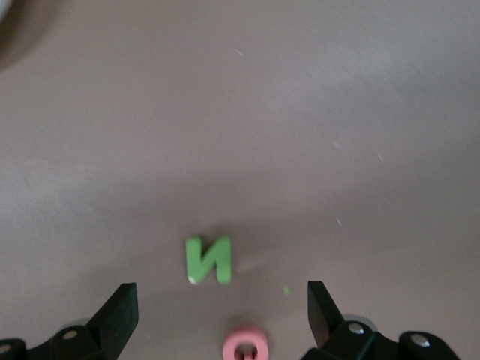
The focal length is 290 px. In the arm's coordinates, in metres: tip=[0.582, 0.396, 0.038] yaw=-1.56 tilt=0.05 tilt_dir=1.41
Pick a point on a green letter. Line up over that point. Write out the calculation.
Green letter: at (209, 259)
Where the gripper would land: (228, 261)
Offset right in the picture ≈ -0.013 m
Offset up in the picture ≈ 0.002 m
Picture right, in the arm's axes = (cos(yaw), sin(yaw)) = (cos(-1.56), sin(-1.56)) = (0.011, -1.000)
Picture up, in the arm's axes = (-sin(yaw), cos(yaw)) = (1.000, 0.011)
Move = offset right * picture right + offset up * picture up = -0.013 * (0.011, -1.000) + 0.002 * (1.000, 0.011) = (0.002, 0.013) m
New position = tip + move = (0.582, 0.396) + (0.002, 0.013) = (0.584, 0.409) m
Length of the move = sqrt(0.002^2 + 0.013^2) = 0.013 m
Lined up to begin with (within 0.02 m)? 0.013 < 0.02, so yes
